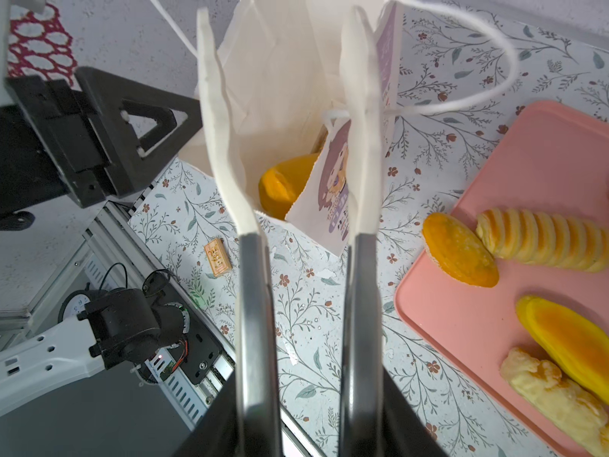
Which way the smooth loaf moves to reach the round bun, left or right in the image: left.
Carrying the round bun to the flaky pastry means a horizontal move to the right in the frame.
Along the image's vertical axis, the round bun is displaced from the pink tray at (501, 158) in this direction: down.
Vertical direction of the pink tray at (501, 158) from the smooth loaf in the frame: up
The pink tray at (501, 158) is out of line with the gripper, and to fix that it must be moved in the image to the left.
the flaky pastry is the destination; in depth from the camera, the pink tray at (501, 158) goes closer
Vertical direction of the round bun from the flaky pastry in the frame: up
